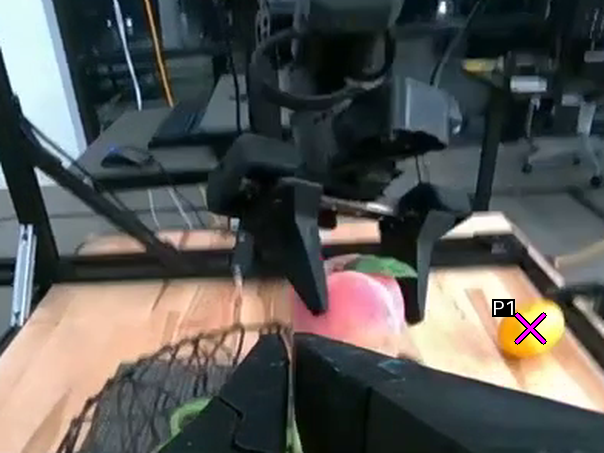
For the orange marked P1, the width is 7.4 cm.
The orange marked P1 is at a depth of 55.0 cm.
